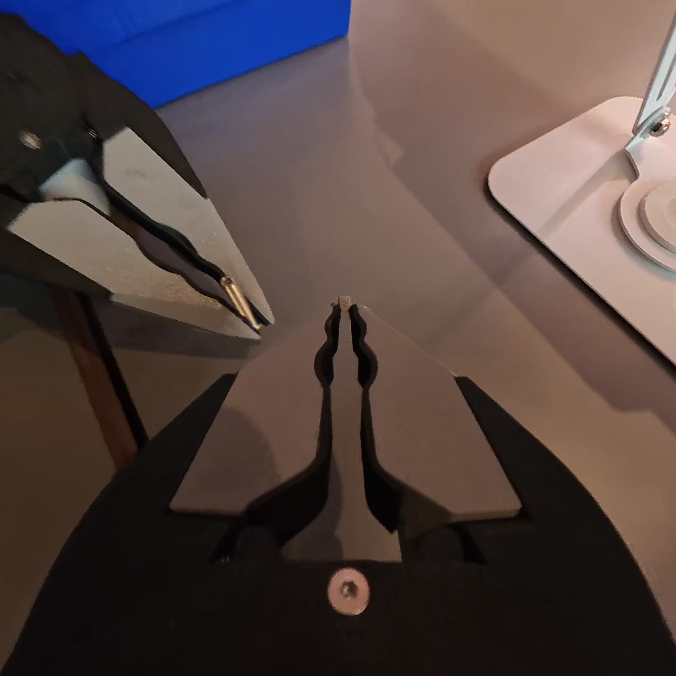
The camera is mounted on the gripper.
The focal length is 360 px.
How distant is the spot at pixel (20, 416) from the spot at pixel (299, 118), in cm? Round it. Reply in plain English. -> Estimated: 28 centimeters.
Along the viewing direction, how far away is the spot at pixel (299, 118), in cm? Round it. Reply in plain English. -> Somewhere near 30 centimeters.
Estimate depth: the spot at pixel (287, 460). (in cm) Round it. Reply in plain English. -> About 7 centimeters from the camera.
